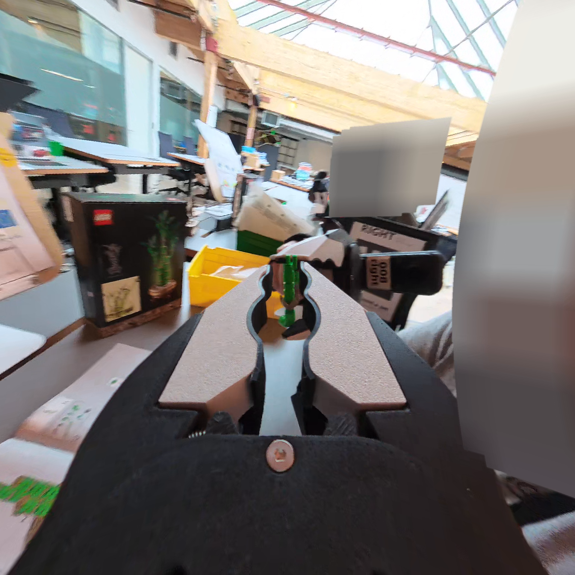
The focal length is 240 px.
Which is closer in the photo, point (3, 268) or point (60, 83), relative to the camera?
point (3, 268)

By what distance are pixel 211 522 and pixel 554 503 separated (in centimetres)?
33.5

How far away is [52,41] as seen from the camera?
3.534m

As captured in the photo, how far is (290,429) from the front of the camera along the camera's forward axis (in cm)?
40.8

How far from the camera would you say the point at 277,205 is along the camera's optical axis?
85.5 centimetres

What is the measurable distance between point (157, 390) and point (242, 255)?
0.735 meters

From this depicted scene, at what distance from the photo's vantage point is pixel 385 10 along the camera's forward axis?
15.818ft

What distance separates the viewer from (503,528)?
1.72 inches

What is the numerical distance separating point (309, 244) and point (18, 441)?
43.0 cm

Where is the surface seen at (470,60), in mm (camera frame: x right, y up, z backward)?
(3776, 4687, -4991)

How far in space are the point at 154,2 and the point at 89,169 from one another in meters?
5.930

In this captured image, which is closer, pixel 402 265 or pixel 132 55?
pixel 402 265

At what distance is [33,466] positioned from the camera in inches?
11.00

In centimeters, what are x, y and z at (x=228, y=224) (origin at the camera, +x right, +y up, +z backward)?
(-30.3, 32.7, -124.4)

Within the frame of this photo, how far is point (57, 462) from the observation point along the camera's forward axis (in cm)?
28.9

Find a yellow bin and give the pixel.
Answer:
(217,273)

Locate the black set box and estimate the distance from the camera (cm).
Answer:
(124, 258), 44.4 cm

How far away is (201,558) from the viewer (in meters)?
0.038

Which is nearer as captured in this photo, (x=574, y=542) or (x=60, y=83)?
(x=574, y=542)
